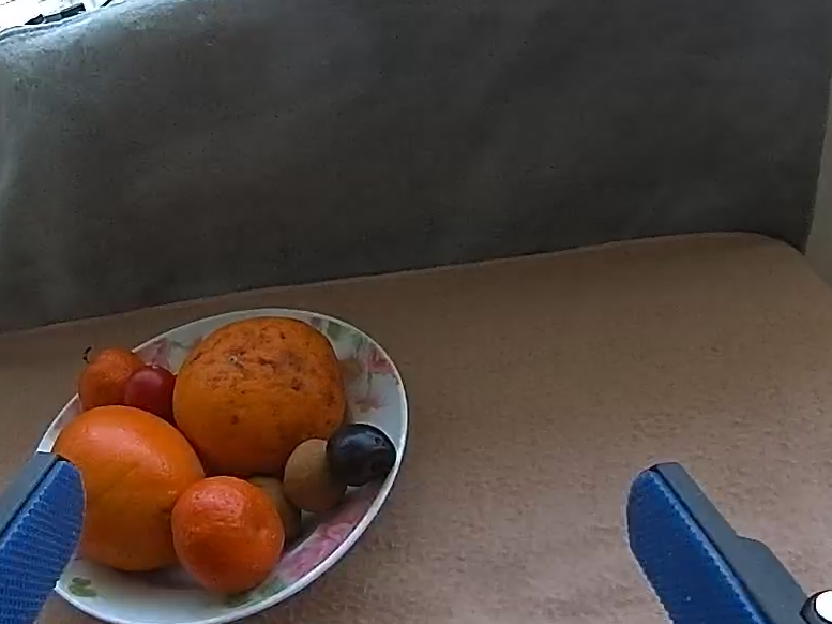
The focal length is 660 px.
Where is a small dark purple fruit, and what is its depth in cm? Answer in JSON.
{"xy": [361, 452], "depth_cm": 22.6}
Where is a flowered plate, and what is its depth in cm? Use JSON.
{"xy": [123, 598], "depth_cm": 21.5}
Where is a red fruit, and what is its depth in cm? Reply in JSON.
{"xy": [153, 385], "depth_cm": 27.8}
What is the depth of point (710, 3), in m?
0.256
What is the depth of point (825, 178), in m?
0.304
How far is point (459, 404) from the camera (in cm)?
29.2
